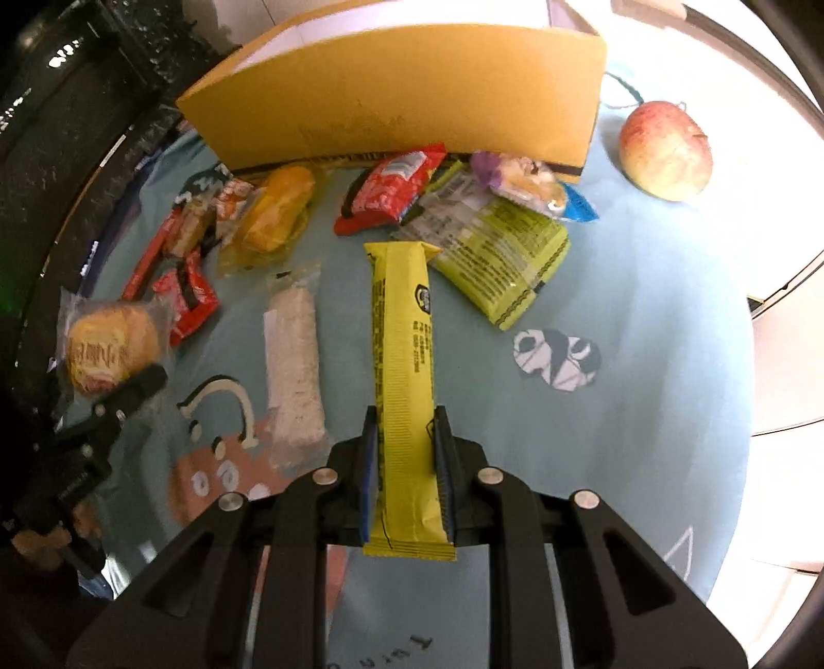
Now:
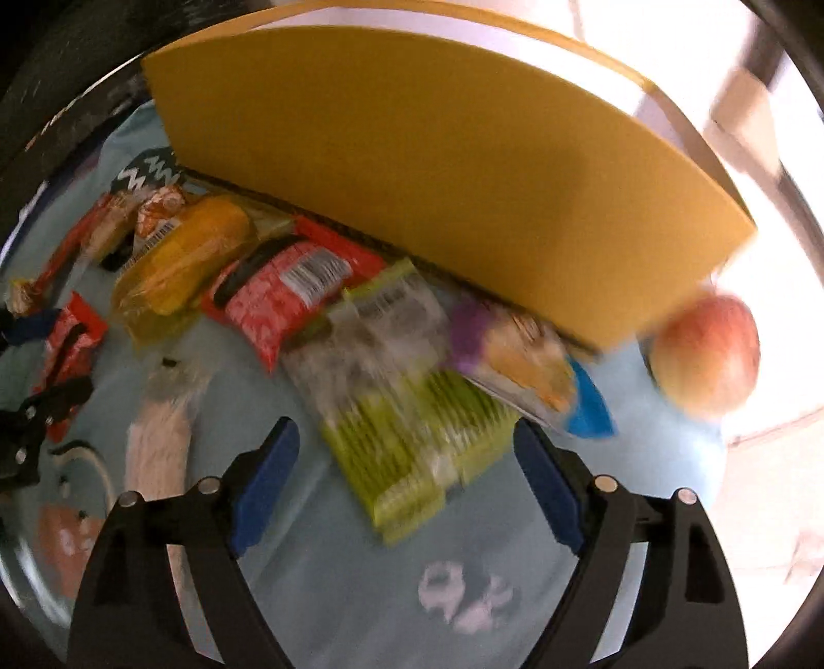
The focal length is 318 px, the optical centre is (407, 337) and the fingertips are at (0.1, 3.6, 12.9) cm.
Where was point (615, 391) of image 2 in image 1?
[606, 198]
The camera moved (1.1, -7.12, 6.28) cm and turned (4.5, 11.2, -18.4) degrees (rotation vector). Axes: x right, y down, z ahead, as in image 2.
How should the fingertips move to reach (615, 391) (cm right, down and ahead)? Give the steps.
Match in image 1: (606, 198)
Lens distortion: too large to triangulate
Estimated depth ≈ 14.6 cm
Right of the camera ≈ 11.5 cm
Down from the camera ≈ 3.0 cm
Offset = (right, down, depth) − fingertips = (11.5, 3.0, 14.6) − (0.1, 3.6, 12.9) = (11.4, -0.6, 1.7) cm
Would closing now pinch that exact spot? no
